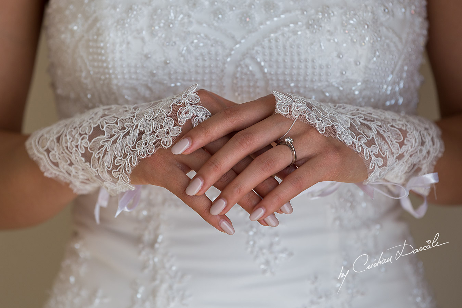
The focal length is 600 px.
<question>So how far away from us is the wedding band ring seen at 291,146 in this picture, in metres? Answer in a sentence.</question>
<answer>The scene depth at the wedding band ring seen at 291,146 is 0.454 m.</answer>
<question>Can you measure the wedding band ring seen at 291,146 to the lace glove seen at 111,141, in metres? Answer in a sentence.</question>
<answer>The distance separating the wedding band ring seen at 291,146 and the lace glove seen at 111,141 is roughly 0.147 m.</answer>
<question>Estimate how far from the lens the lace glove seen at 111,141 is. (Unit: metres) Answer in a sentence.</question>
<answer>The distance from the camera to the lace glove seen at 111,141 is 0.487 m.</answer>
